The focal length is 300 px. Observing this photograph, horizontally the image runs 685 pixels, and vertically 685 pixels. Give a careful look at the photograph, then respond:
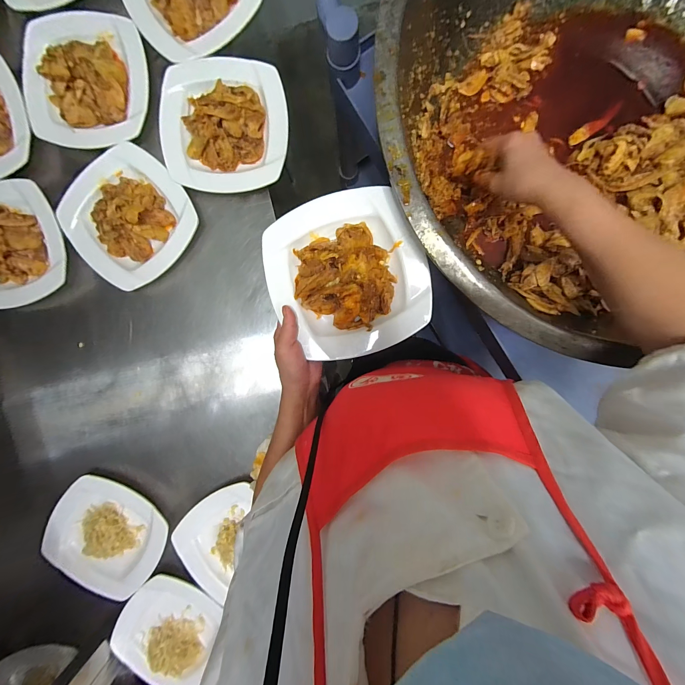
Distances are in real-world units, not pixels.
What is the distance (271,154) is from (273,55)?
91.1 cm

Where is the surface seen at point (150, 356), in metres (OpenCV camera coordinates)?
(-0.344, 0.025, 0.535)

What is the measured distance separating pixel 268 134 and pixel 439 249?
14.25 inches

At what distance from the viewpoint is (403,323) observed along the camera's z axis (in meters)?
0.39

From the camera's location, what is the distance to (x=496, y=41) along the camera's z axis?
0.45 meters

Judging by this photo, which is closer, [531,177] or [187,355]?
[531,177]

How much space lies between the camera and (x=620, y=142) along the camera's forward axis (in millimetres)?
418

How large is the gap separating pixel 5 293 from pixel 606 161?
957 mm

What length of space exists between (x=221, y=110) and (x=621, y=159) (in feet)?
1.90

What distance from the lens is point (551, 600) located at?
145mm

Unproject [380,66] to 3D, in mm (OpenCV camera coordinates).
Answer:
(40, -291, 315)

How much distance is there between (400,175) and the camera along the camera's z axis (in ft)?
1.07

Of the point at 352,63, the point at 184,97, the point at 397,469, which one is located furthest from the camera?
the point at 184,97

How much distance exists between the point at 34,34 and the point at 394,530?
31.31 inches

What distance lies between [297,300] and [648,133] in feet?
1.78

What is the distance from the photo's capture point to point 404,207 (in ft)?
1.09

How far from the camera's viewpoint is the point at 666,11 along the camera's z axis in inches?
16.70

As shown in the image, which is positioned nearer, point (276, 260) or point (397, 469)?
point (397, 469)

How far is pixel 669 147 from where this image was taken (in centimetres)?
40.9

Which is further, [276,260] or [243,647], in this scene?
[276,260]

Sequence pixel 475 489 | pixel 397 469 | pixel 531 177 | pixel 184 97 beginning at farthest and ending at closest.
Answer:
pixel 184 97 > pixel 531 177 > pixel 397 469 > pixel 475 489

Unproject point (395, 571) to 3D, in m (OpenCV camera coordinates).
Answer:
(0.032, 0.137, 0.179)

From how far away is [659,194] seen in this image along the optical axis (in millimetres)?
389
